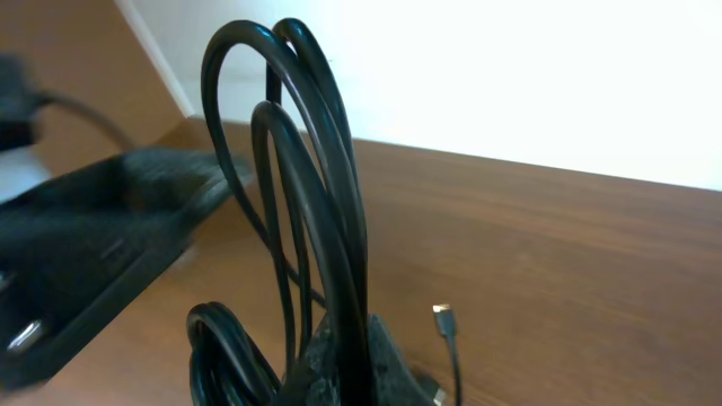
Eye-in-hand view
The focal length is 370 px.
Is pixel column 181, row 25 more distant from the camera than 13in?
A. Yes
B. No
A
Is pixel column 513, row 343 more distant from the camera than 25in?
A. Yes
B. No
B
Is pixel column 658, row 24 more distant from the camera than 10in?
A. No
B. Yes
B
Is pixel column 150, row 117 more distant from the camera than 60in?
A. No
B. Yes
A
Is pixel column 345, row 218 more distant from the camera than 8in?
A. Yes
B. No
B
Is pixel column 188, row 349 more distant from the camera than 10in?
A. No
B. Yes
B
